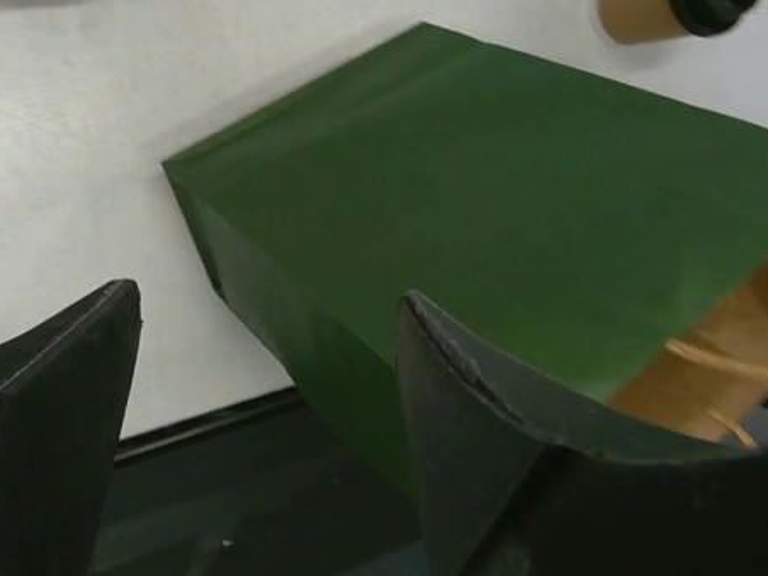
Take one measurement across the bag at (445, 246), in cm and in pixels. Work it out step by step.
Physical span ≈ 24.4 cm
Opposite edges: (264, 344), (703, 109)
Span in pixels = √((703 − 264)² + (344 − 109)²) = 498 px
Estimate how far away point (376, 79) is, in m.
0.418
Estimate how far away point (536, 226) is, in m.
0.273
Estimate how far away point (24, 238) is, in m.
0.412
